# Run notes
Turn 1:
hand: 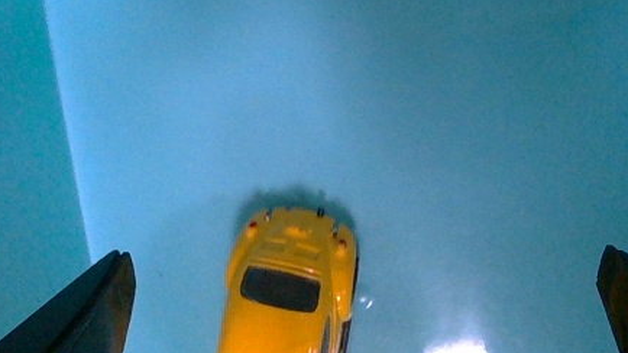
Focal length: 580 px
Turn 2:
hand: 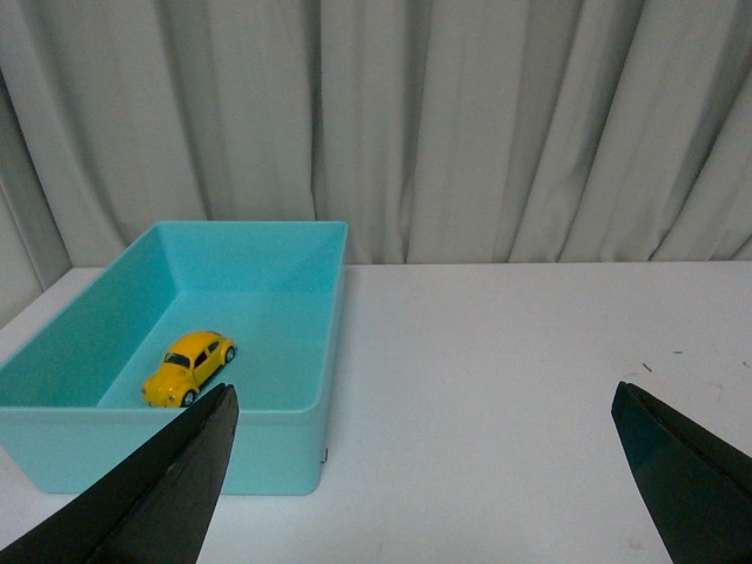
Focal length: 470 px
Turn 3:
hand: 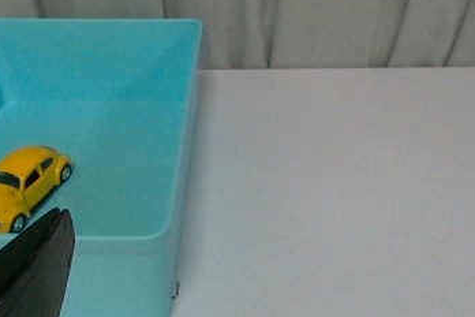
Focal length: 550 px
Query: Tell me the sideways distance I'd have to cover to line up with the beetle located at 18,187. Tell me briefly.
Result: Probably 17.6 cm to the left.
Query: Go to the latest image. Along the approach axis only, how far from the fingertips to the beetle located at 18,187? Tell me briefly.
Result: 25.3 cm in the pointing direction.
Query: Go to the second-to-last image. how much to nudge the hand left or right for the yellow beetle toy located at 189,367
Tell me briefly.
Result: Probably 17.6 cm to the left.
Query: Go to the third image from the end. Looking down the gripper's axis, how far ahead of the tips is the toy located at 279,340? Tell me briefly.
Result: Roughly 5.1 cm.
